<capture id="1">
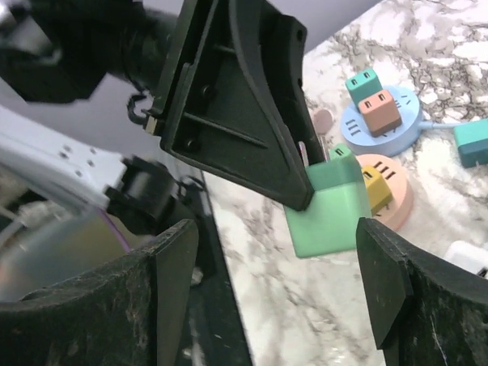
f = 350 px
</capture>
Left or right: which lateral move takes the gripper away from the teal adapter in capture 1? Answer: Left.
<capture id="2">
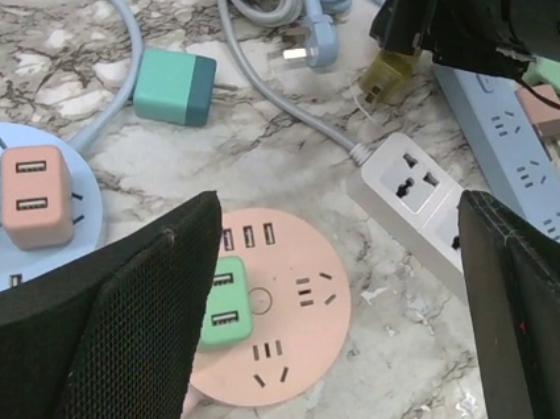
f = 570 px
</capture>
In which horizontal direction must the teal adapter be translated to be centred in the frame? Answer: Right.
